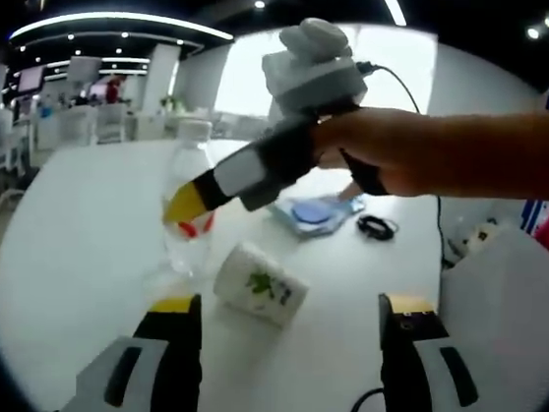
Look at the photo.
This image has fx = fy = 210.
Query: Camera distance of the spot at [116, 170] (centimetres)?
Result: 47 centimetres
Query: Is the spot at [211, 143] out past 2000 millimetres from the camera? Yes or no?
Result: No
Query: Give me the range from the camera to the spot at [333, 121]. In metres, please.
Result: 0.12 metres
